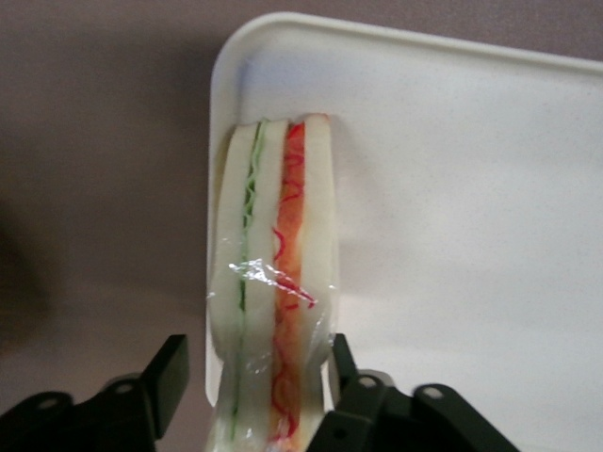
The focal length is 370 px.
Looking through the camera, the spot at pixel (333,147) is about 0.18 m away.
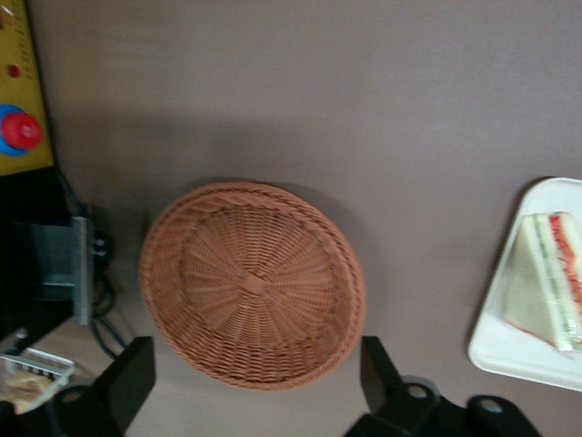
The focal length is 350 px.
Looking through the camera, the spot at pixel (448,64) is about 0.37 m away.
